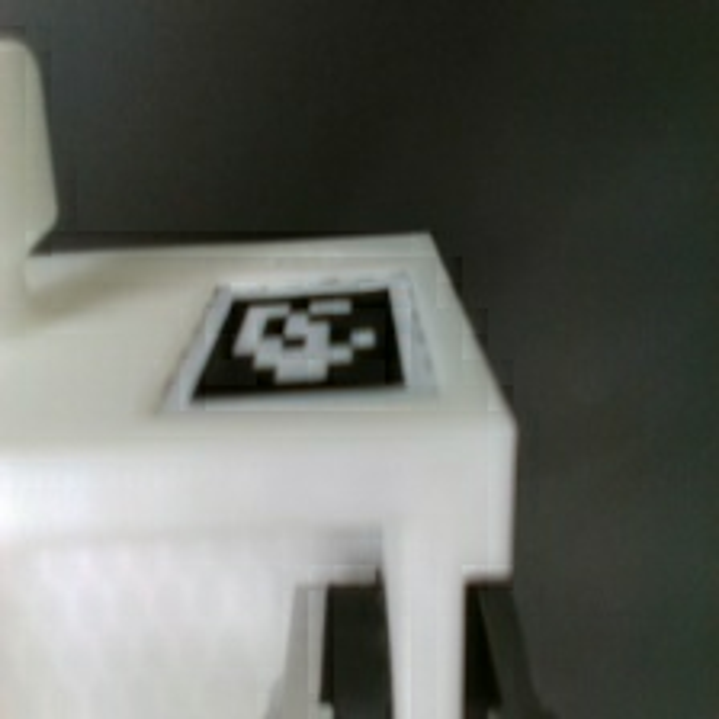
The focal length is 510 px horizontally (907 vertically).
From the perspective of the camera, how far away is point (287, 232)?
0.417 ft

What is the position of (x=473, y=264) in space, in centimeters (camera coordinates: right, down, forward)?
(2.8, -1.3, 13.2)

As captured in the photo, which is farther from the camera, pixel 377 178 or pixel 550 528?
pixel 550 528

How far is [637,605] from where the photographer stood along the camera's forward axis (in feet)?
0.506

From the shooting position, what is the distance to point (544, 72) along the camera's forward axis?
124 millimetres

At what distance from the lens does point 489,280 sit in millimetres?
133

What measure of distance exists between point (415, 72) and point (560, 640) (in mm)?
104

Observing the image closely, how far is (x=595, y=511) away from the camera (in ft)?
0.484

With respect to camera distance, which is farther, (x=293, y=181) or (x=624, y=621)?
(x=624, y=621)

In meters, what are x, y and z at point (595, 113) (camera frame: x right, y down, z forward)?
(0.057, -0.034, 0.126)

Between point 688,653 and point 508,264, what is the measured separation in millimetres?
96

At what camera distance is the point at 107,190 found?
0.401ft

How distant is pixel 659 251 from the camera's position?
134mm

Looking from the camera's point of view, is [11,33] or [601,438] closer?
[11,33]

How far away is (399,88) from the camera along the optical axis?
122 millimetres

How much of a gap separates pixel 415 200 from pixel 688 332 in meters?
0.078
